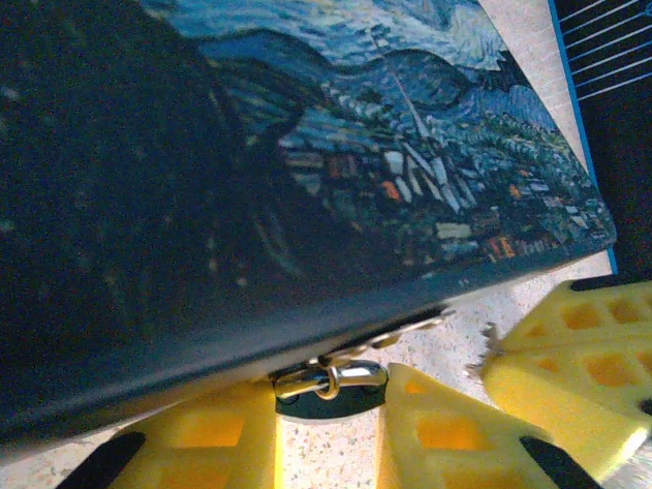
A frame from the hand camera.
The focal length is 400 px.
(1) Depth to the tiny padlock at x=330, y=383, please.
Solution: 8.0 cm.
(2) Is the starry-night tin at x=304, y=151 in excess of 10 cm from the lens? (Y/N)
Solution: N.
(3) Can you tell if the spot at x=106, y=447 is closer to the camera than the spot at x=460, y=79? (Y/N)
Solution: Y.
